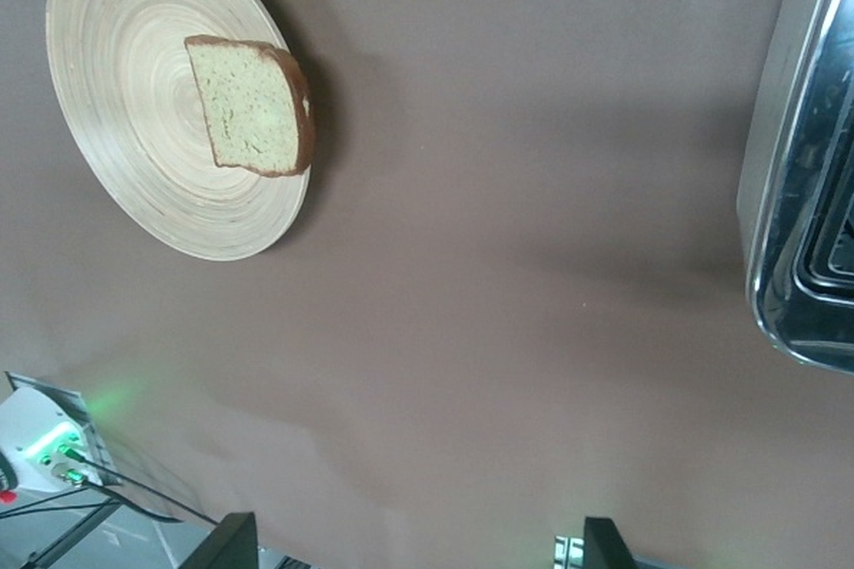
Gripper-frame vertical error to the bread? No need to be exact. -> 23 centimetres up
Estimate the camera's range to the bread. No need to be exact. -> 47 centimetres
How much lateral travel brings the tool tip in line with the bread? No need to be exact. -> 16 centimetres to the left
